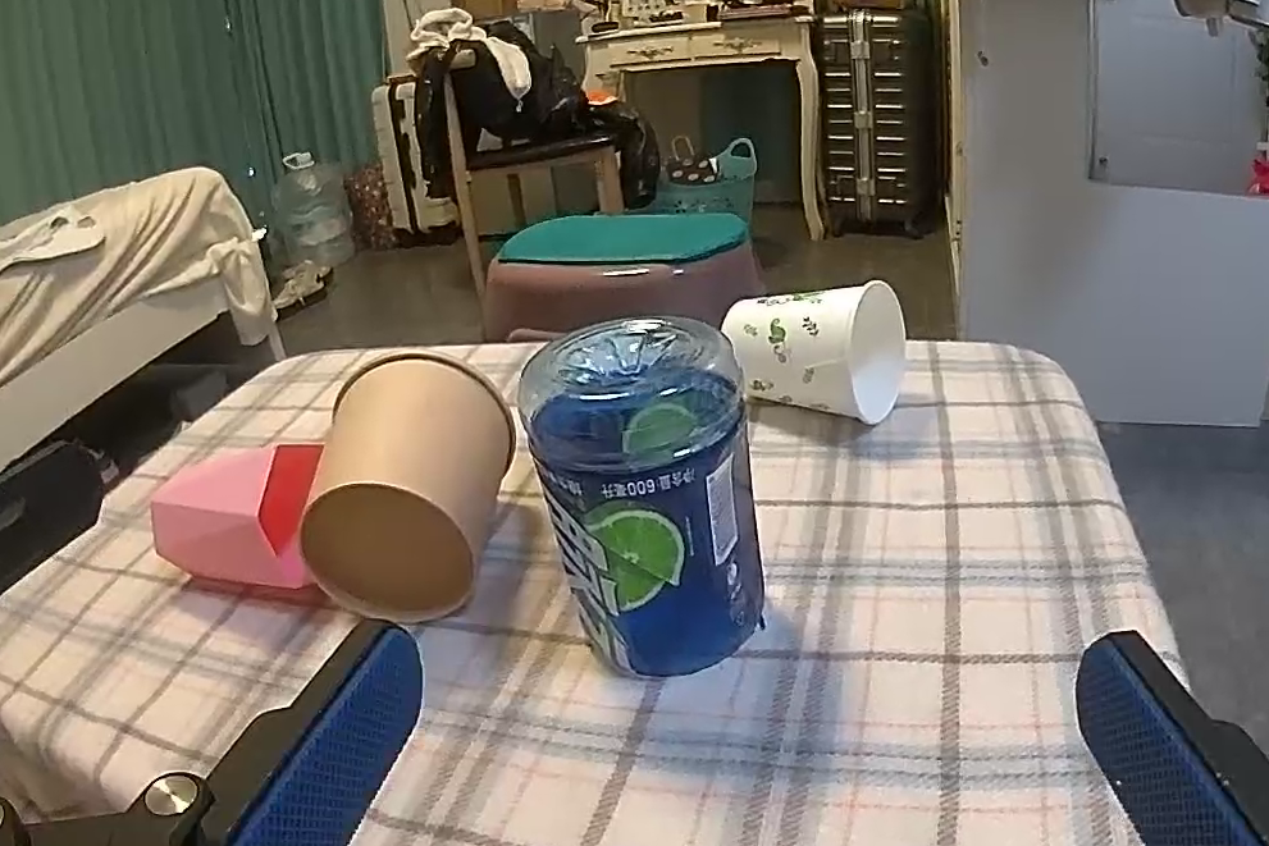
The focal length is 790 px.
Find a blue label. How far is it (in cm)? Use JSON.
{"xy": [663, 544], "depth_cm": 24.0}
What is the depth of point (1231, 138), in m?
1.253
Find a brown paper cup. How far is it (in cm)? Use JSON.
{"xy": [393, 526], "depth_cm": 27.1}
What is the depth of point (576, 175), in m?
2.767
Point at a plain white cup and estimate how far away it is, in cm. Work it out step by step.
Location: (834, 347)
Edge pixels: (809, 292), (827, 411)
Size in the image = √((827 − 809)² + (411 − 292)²) = 120 px
True size ≈ 6.0 cm
Distance = focal length × true size ÷ size in the image = 790 × 6.0 ÷ 120 = 39.5 cm
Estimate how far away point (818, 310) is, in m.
0.389
